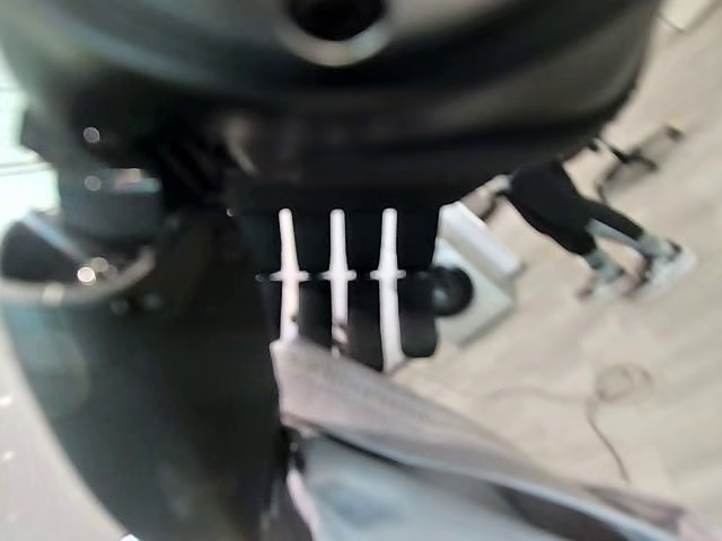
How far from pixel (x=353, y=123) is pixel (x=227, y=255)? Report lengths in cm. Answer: 3.3 cm
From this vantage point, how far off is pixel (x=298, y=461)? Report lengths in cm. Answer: 10.0 cm
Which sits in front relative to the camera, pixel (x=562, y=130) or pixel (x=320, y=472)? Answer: pixel (x=562, y=130)
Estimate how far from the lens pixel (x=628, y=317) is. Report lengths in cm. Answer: 137.0 cm
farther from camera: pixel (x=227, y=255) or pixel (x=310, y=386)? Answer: pixel (x=310, y=386)
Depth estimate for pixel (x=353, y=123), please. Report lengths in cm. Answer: 5.8 cm
